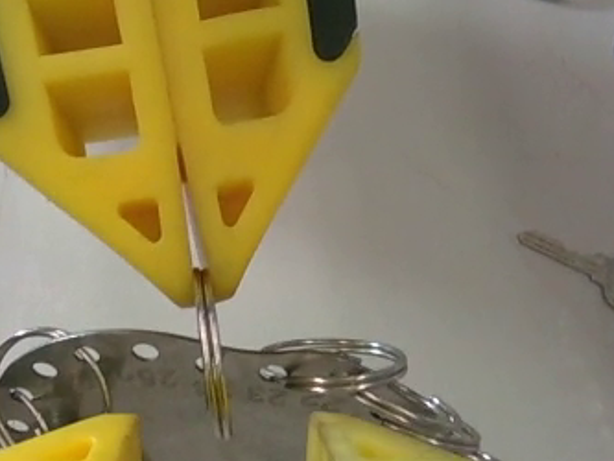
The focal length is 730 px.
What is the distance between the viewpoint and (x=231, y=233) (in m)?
0.095

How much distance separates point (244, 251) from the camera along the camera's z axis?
0.096 meters

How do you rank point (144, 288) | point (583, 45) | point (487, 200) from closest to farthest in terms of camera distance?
point (144, 288) → point (487, 200) → point (583, 45)

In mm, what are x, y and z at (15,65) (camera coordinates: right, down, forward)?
(-35, -20, 84)

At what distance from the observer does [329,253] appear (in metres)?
0.276

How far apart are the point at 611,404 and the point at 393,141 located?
0.406 feet

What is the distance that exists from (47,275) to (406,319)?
132 millimetres

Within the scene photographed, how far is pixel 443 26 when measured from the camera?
1.109ft

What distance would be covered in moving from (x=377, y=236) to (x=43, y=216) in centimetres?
12.9

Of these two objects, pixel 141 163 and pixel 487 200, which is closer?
pixel 141 163

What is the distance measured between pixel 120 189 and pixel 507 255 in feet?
0.709

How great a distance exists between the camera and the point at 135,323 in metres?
0.255

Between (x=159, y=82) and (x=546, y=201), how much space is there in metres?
0.235

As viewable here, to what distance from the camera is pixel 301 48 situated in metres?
0.092

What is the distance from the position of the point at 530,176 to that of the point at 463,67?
60 millimetres

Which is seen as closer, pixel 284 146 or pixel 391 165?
pixel 284 146

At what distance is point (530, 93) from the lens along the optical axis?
322mm

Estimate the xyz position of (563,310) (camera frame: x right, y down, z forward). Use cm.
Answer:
(9.0, 2.8, 27.3)

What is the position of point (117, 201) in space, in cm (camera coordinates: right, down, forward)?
(-2.4, -0.4, 9.0)

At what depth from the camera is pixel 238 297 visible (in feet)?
0.865

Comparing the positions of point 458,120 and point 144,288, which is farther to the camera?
point 458,120

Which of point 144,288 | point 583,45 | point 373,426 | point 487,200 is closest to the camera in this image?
point 373,426

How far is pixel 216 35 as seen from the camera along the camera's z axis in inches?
3.48
